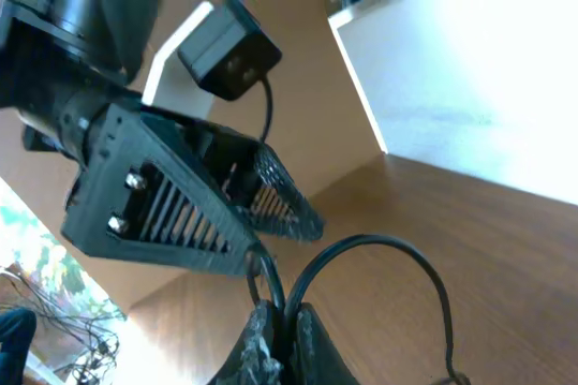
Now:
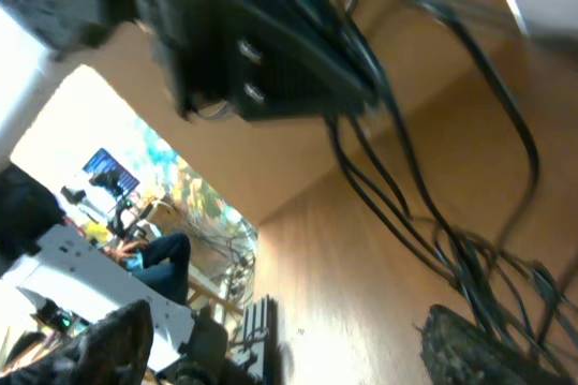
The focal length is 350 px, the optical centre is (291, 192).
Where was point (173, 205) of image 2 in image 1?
[21, 276]
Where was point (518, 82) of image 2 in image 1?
[380, 192]
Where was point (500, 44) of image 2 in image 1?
[368, 158]
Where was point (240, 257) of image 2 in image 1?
[100, 343]
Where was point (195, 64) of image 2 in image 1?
moved
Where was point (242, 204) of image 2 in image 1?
[112, 282]
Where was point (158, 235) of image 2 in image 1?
out of view
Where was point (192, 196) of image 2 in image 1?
[50, 266]
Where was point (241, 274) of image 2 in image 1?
[98, 363]
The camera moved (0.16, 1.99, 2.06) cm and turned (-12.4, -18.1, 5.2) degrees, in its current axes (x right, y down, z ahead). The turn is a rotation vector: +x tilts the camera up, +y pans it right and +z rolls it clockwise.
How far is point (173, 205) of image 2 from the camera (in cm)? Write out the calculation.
In image 1: (21, 276)
Lens distortion: small
With the camera's turn undone = (21, 276) rotated by (12.4, 18.1, -5.2) degrees = (175, 207)
Parallax in x = 175 − 173 = 2 px, too small to triangulate
Depth by eye ≈ 263.9 cm
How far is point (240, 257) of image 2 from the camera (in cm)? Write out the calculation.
In image 1: (100, 343)
Lens distortion: small
With the camera's turn undone = (100, 343) rotated by (12.4, 18.1, -5.2) degrees = (242, 258)
Parallax in x = 242 − 240 = 2 px, too small to triangulate
Depth by eye ≈ 278.6 cm
